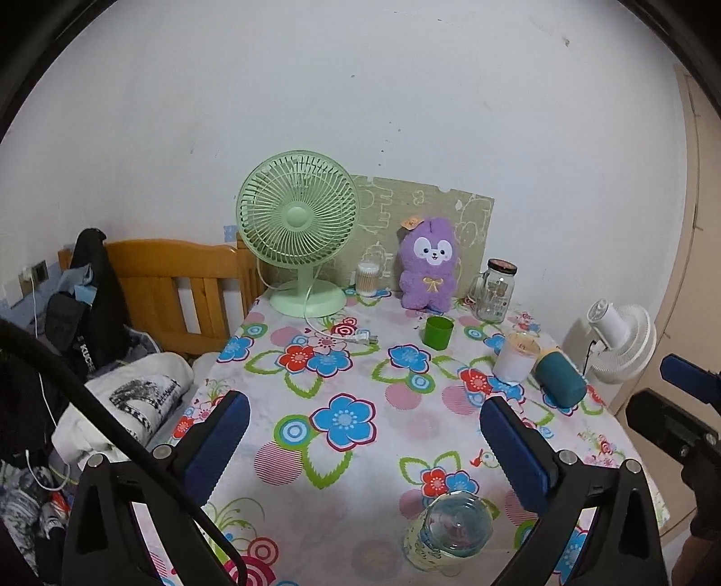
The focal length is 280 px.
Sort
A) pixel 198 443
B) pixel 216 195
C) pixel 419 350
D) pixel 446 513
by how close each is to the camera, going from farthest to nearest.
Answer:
1. pixel 216 195
2. pixel 419 350
3. pixel 446 513
4. pixel 198 443

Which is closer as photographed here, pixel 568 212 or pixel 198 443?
pixel 198 443

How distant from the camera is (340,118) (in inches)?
20.53

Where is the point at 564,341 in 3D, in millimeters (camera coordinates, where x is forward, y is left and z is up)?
(823, -741, -97)

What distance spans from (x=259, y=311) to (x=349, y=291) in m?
0.24

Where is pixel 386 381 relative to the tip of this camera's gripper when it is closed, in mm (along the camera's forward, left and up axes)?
(283, -35, -67)

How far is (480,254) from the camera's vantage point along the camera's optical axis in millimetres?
683

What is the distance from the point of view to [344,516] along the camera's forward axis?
8.73 inches

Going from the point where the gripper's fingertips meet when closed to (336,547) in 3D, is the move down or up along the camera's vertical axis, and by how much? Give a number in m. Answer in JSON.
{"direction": "down", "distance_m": 0.182}

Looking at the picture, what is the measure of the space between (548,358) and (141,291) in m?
1.07

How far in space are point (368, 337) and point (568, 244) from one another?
693mm

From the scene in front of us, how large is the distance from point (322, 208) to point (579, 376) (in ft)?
1.72

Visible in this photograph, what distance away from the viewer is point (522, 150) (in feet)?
1.78

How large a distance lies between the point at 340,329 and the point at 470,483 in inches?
14.35

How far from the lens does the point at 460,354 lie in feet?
1.61

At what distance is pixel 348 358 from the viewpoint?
45.7 cm

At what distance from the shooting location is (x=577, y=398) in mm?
348

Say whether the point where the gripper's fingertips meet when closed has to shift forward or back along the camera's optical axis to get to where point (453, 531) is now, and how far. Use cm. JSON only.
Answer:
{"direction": "forward", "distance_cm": 2.5}

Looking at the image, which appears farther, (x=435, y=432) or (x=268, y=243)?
(x=268, y=243)

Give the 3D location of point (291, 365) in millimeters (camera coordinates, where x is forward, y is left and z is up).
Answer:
(427, 115, -82)

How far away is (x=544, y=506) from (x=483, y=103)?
2.516ft

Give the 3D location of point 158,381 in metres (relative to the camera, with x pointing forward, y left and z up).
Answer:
(0.463, 0.439, -0.143)

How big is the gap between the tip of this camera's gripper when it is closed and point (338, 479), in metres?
0.20

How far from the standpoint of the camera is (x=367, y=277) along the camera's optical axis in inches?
26.04

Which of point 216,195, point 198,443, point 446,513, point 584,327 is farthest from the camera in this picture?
point 584,327

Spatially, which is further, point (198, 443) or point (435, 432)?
point (435, 432)

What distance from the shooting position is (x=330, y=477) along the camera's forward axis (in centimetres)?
26.4
